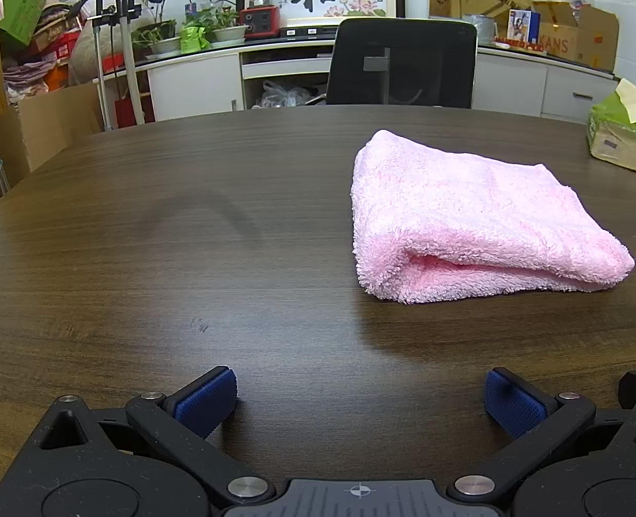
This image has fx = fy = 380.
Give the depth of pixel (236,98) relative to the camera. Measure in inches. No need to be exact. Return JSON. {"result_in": 58}
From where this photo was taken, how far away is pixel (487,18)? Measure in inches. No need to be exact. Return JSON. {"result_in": 53}
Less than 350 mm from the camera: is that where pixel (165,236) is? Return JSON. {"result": true}
